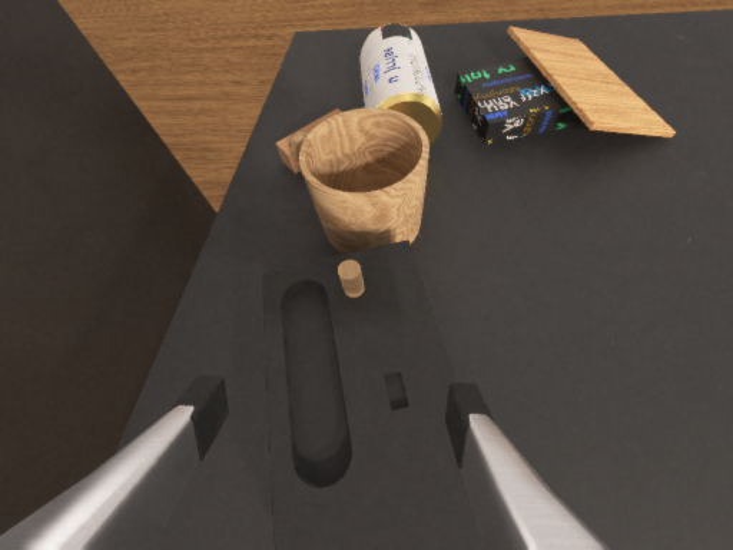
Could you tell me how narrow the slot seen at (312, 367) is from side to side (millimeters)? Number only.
28
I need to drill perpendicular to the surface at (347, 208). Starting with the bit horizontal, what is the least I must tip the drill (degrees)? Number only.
1
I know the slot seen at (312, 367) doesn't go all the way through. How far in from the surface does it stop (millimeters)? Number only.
8
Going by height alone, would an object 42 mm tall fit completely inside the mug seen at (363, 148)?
Yes
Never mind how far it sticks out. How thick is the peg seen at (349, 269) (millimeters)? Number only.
12
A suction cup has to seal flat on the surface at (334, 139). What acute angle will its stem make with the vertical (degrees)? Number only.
89
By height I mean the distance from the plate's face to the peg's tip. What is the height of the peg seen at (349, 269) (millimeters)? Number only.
22
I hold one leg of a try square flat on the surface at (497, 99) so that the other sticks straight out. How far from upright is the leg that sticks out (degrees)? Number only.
0
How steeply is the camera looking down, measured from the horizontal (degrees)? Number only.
60
